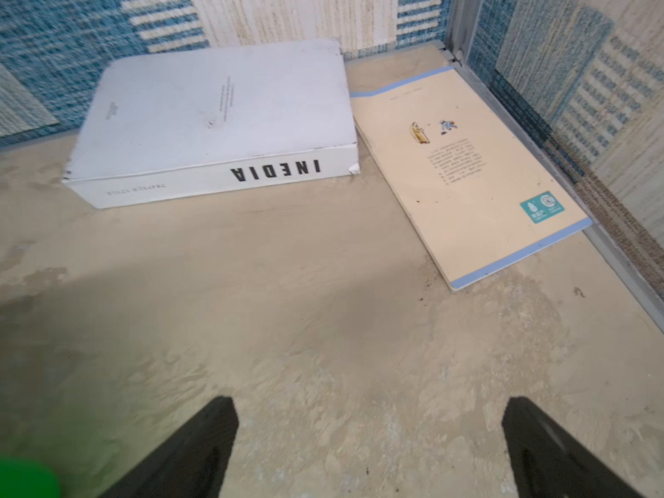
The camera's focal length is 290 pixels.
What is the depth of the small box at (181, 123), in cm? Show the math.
Actual span ≈ 27.5 cm
Edge pixels: (78, 137), (349, 101)
Span in pixels = √((349 - 78)² + (137 - 101)²) = 273 px
Depth = focal length × actual span / span in pixels = 290 × 27.5 / 273 = 29.2 cm
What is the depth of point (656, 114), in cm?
25.5
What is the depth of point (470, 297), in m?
0.25
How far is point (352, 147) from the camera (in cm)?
28.4
